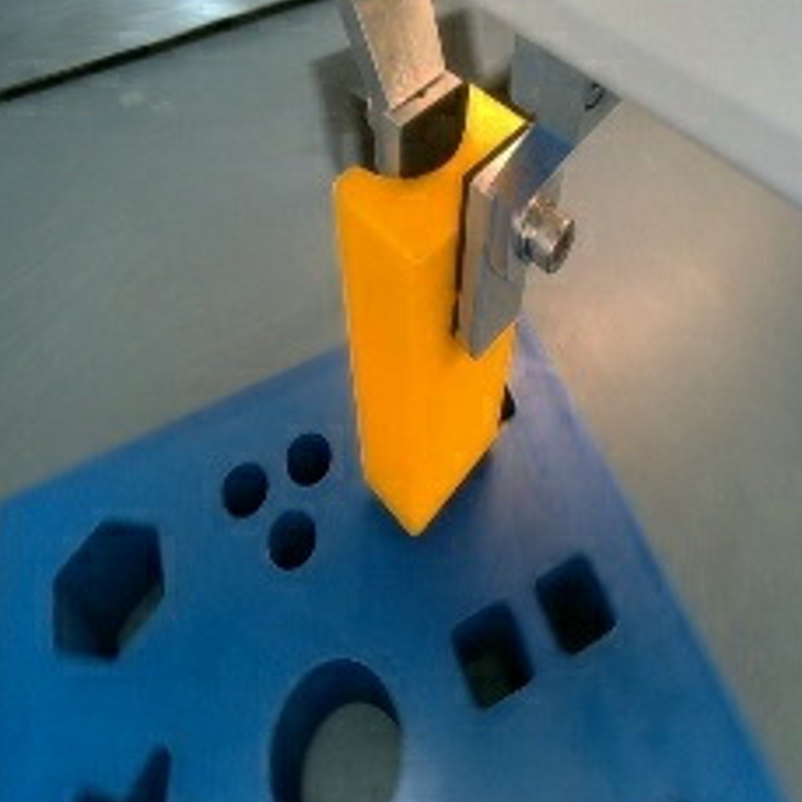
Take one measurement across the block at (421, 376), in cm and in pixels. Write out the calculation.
Real span ≈ 10.0 cm
Edge pixels: (416, 534), (428, 177)
Apparent span = √((428 − 416)² + (534 − 177)²) = 357 px
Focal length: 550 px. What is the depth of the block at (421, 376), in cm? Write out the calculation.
Depth = focal length × real span / apparent span = 550 × 10.0 / 357 = 15.4 cm
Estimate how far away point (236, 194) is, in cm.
37.0
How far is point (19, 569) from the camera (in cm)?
20.5
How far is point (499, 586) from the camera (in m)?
0.197
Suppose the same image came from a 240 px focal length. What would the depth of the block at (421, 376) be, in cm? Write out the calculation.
Depth = focal length × real span / apparent span = 240 × 10.0 / 357 = 6.7 cm
